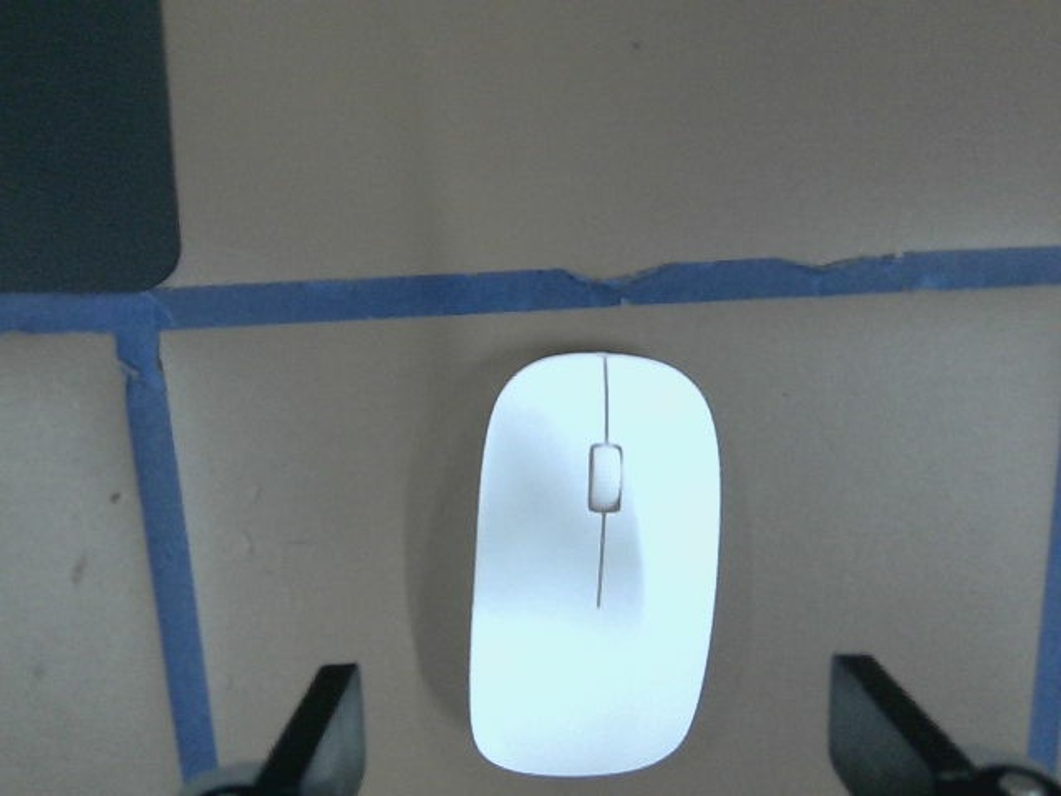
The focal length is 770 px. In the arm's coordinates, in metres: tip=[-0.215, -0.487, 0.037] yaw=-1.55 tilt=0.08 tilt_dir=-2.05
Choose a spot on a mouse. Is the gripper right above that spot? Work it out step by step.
Mouse: at (597, 606)
Spot straight below the gripper: (570, 601)
Gap right in the image ≈ 0.007 m
Gap up in the image ≈ -0.002 m
Image right, in the arm's axes = (cos(yaw), sin(yaw)) = (cos(-1.55), sin(-1.55)) = (0.021, -1.000)
Image up, in the arm's axes = (-sin(yaw), cos(yaw)) = (1.000, 0.021)
Move = gap right * image right + gap up * image up = 0.007 * (0.021, -1.000) + (-0.002) * (1.000, 0.021) = (-0.002, -0.007) m
New position = tip + move = (-0.215, -0.487) + (-0.002, -0.007) = (-0.217, -0.494) m
Length of the move = sqrt((-0.002)^2 + (-0.007)^2) = 0.007 m
Lined up (within 0.02 m)? 0.007 < 0.02, so yes
